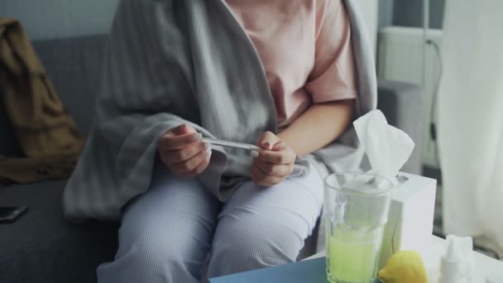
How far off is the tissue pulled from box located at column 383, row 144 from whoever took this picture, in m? 1.324 m
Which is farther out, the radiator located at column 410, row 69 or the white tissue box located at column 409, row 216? the radiator
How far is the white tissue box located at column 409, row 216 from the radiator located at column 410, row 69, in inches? 46.0 in
